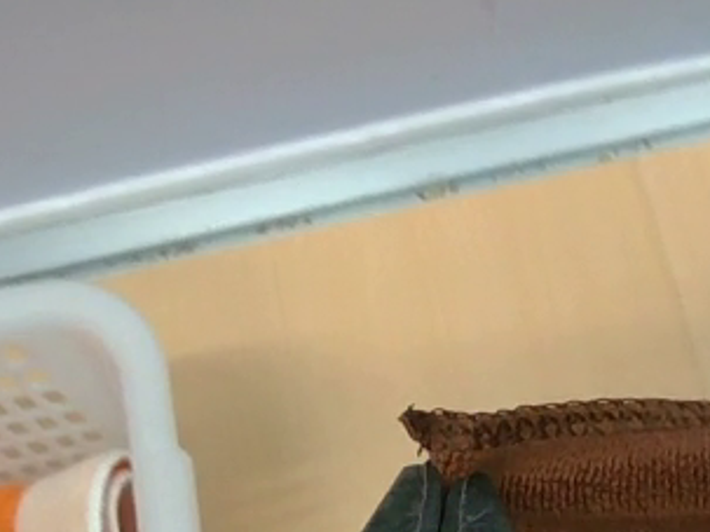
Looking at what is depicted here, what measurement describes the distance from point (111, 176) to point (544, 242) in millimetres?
197

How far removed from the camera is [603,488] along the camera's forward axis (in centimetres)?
14.3

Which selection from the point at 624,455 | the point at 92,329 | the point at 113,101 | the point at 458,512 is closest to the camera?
the point at 458,512

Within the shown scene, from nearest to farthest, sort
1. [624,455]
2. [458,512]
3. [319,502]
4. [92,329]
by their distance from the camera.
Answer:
[458,512] → [624,455] → [92,329] → [319,502]

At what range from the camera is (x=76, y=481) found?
0.304 metres

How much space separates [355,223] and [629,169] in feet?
0.396

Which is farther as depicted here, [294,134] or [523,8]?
[294,134]

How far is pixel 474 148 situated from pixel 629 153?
69 mm

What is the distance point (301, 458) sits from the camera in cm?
36.6

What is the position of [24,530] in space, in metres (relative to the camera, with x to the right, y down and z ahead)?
(-0.111, 0.090, 0.317)

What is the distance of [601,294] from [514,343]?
4.1 cm

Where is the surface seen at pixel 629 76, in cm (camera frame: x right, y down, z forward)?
(12.4, -8.6, 41.4)

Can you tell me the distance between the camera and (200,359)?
15.45 inches

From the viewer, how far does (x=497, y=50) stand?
39.6cm

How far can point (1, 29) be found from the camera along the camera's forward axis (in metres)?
0.357

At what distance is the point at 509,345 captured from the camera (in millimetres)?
368

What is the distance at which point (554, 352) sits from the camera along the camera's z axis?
0.362m

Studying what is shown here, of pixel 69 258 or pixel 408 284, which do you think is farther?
pixel 69 258

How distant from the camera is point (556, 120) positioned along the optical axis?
41.7 centimetres

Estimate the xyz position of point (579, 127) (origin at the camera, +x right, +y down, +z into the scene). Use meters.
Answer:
(0.101, -0.062, 0.412)

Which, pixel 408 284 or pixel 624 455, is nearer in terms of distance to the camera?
pixel 624 455

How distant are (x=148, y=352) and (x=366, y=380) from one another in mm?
114

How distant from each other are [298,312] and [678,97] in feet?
0.640
